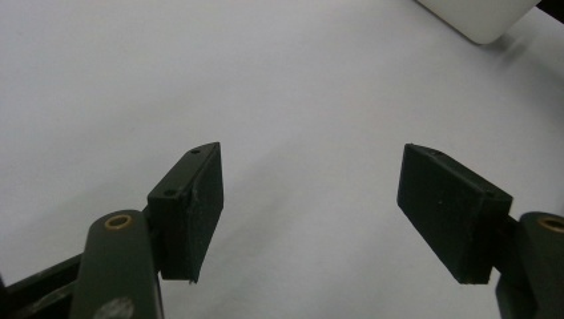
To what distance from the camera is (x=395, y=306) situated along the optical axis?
15.5 cm

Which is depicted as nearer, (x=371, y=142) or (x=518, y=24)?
(x=371, y=142)

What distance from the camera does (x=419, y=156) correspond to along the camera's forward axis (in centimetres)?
9.5

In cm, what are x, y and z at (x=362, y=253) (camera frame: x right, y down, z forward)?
(4.6, 5.4, 16.5)

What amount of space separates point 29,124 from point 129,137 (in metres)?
0.050

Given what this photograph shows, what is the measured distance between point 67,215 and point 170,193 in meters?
0.100

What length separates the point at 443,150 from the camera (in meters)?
0.224

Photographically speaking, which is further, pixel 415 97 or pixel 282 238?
pixel 415 97

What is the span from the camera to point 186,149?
0.555ft

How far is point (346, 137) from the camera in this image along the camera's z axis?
0.206 metres

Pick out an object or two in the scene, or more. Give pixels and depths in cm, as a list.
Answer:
- white bin [479,16]: 29.9 cm

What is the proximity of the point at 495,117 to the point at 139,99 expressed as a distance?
0.297 metres

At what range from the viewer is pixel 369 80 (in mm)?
244

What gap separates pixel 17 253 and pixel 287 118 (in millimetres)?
157

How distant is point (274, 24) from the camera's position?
25.0cm

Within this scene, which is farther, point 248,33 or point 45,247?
point 248,33

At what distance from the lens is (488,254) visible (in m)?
0.074

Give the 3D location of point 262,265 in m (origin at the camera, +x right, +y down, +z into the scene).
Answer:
(-0.010, 0.054, 0.148)
